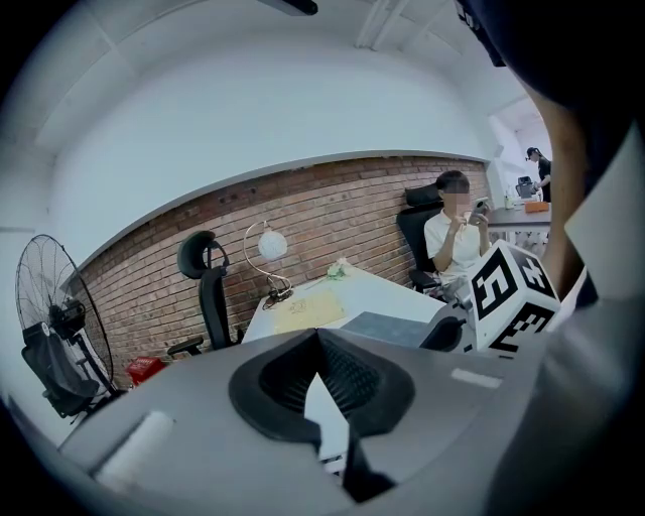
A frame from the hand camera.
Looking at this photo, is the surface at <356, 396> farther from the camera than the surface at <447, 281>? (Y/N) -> N
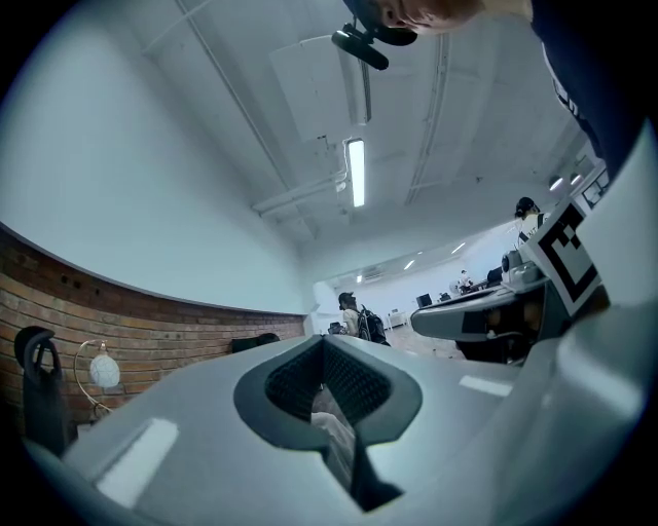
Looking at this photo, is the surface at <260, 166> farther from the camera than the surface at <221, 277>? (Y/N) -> Y
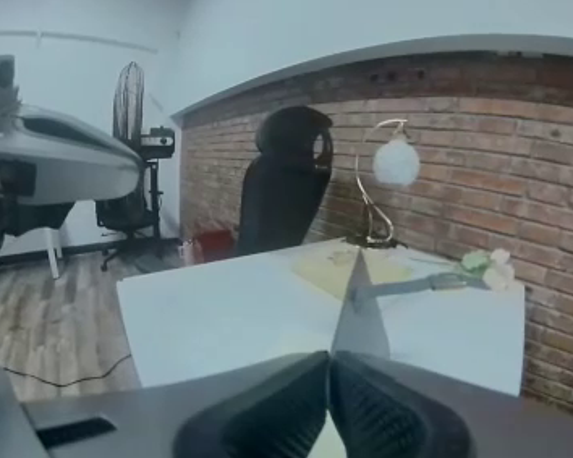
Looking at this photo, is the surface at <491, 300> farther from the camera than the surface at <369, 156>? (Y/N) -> N
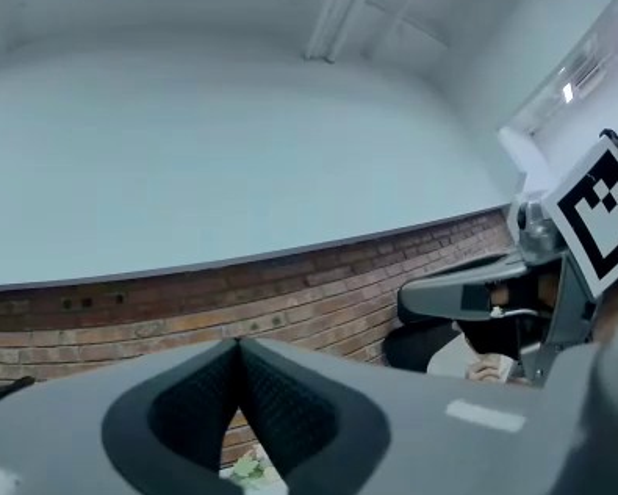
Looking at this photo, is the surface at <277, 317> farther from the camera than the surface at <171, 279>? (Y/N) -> Y
